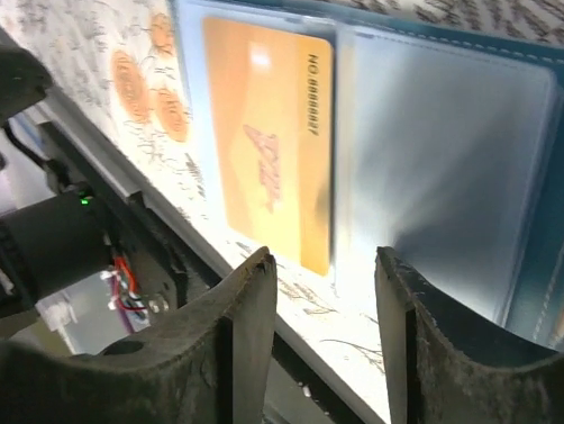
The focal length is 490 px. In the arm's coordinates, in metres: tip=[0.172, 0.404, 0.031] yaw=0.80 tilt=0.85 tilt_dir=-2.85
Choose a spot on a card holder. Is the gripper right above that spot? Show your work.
Card holder: pixel (401, 56)
Going straight down, the gripper lands at: (356, 239)
Offset right in the image ≈ 0.014 m
Offset up in the image ≈ 0.061 m
Image right, in the arm's axes = (cos(yaw), sin(yaw)) = (cos(0.80), sin(0.80)) = (0.697, 0.717)
Image up, in the arm's axes = (-sin(yaw), cos(yaw)) = (-0.717, 0.697)
Move = offset right · image right + offset up · image up = 0.014 · (0.697, 0.717) + 0.061 · (-0.717, 0.697) = (-0.034, 0.053) m
Goal = tip + move = (0.172, 0.404) + (-0.034, 0.053) = (0.138, 0.457) m
Length of the move = √((-0.034)² + 0.053²) = 0.063 m
Lined up (within 0.02 m)? 0.063 ≥ 0.02, so no
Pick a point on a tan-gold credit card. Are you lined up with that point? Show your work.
Tan-gold credit card: pixel (269, 63)
Going straight down, the gripper lands at: (356, 239)
Offset right in the image ≈ -0.034 m
Offset up in the image ≈ 0.052 m
Image right, in the arm's axes = (cos(yaw), sin(yaw)) = (cos(0.80), sin(0.80)) = (0.697, 0.717)
Image up, in the arm's axes = (-sin(yaw), cos(yaw)) = (-0.717, 0.697)
Move = offset right · image right + offset up · image up = -0.034 · (0.697, 0.717) + 0.052 · (-0.717, 0.697) = (-0.061, 0.012) m
Goal = tip + move = (0.172, 0.404) + (-0.061, 0.012) = (0.111, 0.416) m
Length of the move = √((-0.061)² + 0.012²) = 0.062 m
Lined up (within 0.02 m)? 0.062 ≥ 0.02, so no
